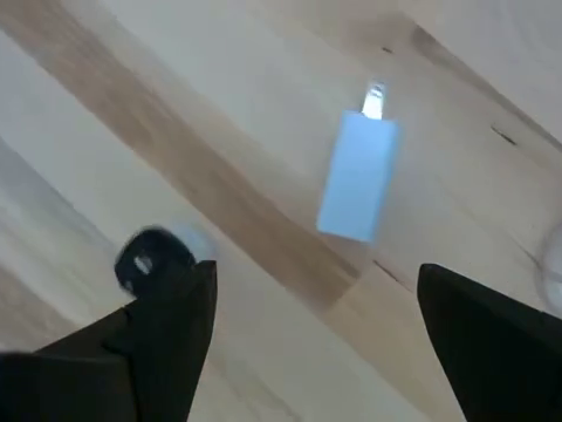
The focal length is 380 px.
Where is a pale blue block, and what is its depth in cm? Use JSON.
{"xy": [360, 176], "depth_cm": 14.7}
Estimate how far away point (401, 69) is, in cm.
17.7
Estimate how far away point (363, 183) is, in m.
0.147
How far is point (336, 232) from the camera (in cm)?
15.0
